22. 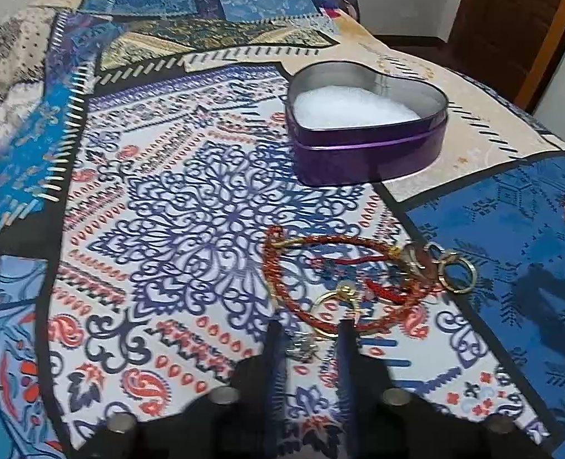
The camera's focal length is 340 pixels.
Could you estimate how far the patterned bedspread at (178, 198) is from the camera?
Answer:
Approximately 0.180 meters.
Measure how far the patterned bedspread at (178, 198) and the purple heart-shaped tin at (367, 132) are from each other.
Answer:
Approximately 0.104 meters.
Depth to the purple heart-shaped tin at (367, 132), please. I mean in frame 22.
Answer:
Approximately 0.160 meters.
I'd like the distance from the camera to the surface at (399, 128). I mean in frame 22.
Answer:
Approximately 0.162 meters.
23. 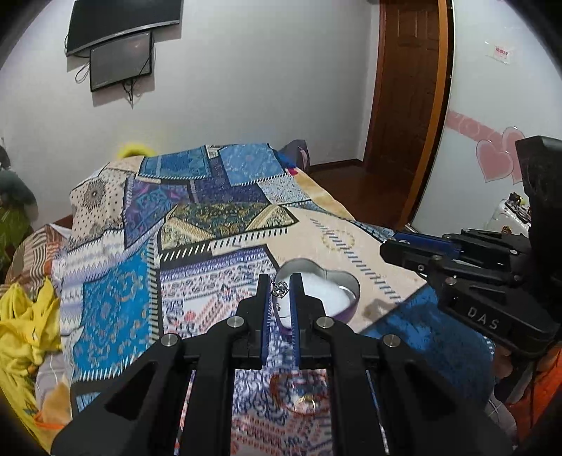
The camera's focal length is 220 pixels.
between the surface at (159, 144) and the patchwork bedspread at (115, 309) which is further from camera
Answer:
The surface at (159, 144).
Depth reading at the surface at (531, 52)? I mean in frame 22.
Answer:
Approximately 1.267 meters.
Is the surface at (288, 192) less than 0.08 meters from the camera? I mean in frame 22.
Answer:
No.
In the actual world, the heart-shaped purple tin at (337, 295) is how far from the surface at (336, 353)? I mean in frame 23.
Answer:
Approximately 0.184 meters.
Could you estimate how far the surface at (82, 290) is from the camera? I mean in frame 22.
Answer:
Approximately 0.121 meters.
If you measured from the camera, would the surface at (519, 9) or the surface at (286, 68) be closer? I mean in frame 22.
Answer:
The surface at (286, 68).
